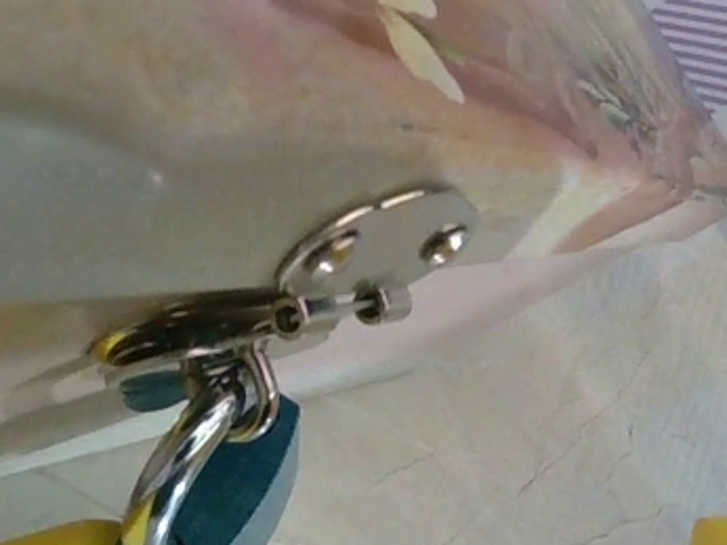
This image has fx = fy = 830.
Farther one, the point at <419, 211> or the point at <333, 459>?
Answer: point at <333, 459>
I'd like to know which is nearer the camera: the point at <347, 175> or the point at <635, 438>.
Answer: point at <347, 175>
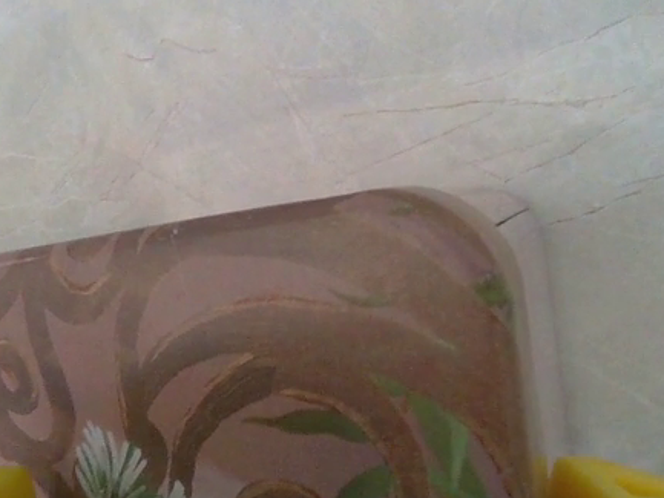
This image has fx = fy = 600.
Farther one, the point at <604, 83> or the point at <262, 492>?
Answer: point at <604, 83>
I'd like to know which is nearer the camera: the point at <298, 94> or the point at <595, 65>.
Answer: point at <595, 65>
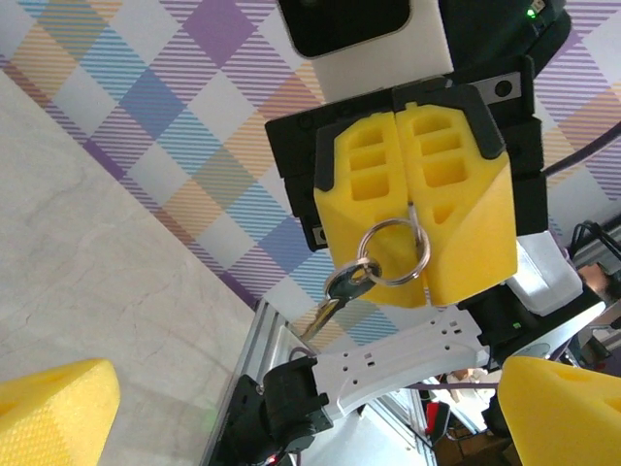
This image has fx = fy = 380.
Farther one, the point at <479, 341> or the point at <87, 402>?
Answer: point at <479, 341>
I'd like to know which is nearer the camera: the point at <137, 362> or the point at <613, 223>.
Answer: point at <137, 362>
